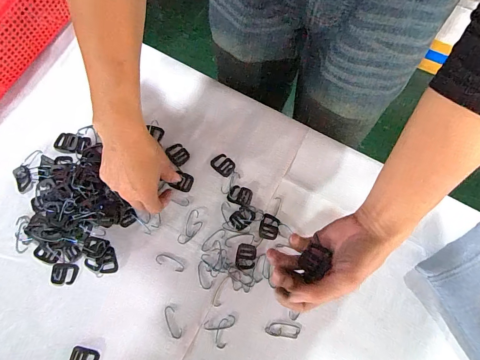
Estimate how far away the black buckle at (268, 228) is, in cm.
40.9
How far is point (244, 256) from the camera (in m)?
0.396
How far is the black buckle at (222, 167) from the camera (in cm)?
43.2
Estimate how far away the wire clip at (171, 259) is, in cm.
39.9
